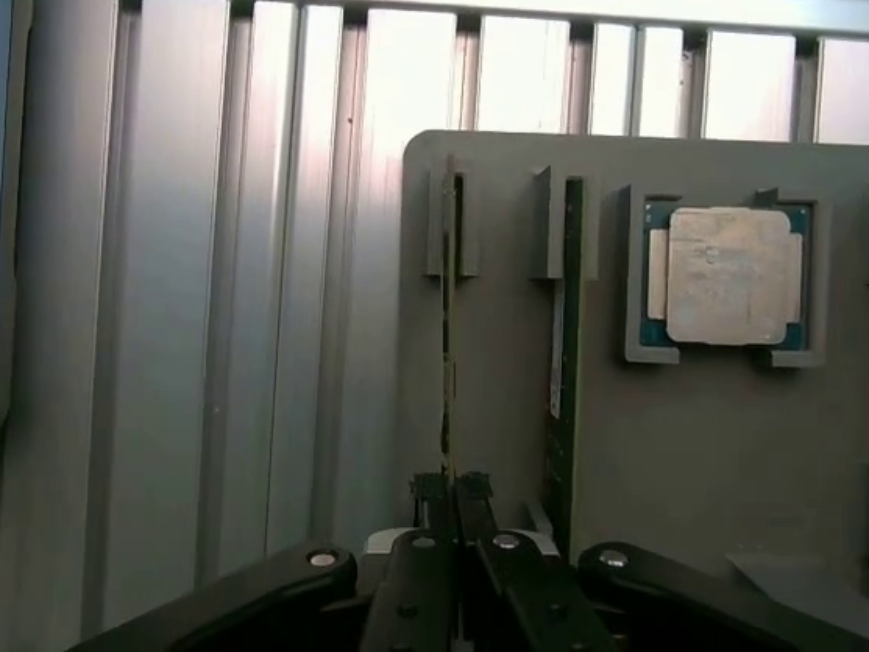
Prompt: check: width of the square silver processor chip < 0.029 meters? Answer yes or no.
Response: no

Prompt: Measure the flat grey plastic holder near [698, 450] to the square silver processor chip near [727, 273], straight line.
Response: The distance is about 0.06 meters.

